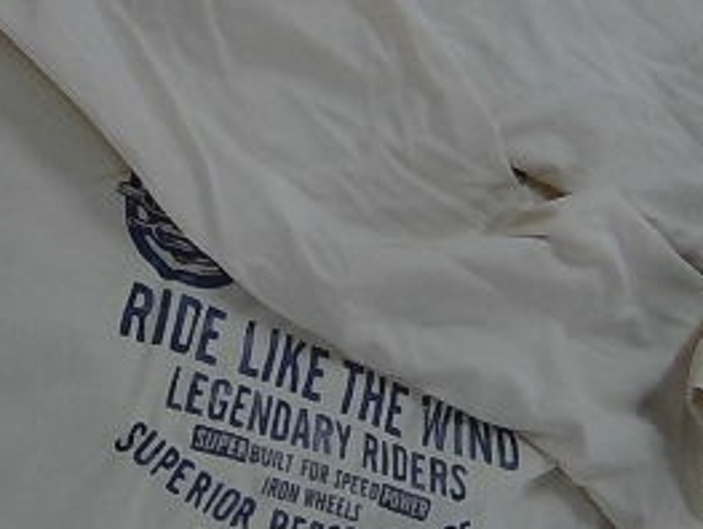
point (404, 12) camera depth (inches): 15.9
deeper object, point (450, 161) vs point (126, 113): point (450, 161)
far object point (164, 28) vs point (658, 150): point (658, 150)
distance camera to point (76, 423) (inches): 13.4
camera-to-point (81, 402) distance (inches): 13.5
range point (126, 113) to point (81, 402) (inches): 3.2
3D distance between point (658, 150) and point (76, 423) (inches): 9.9
